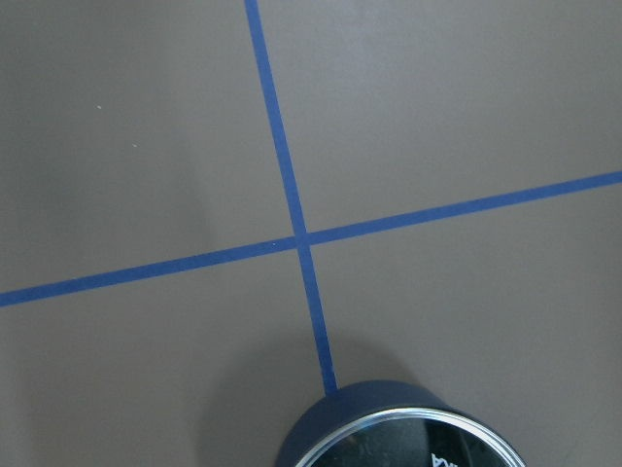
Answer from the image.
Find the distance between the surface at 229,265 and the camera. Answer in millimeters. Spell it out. three hundred forty-eight millimetres
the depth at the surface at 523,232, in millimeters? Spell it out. three hundred seventy-three millimetres
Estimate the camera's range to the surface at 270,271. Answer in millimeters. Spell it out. three hundred fifty-one millimetres
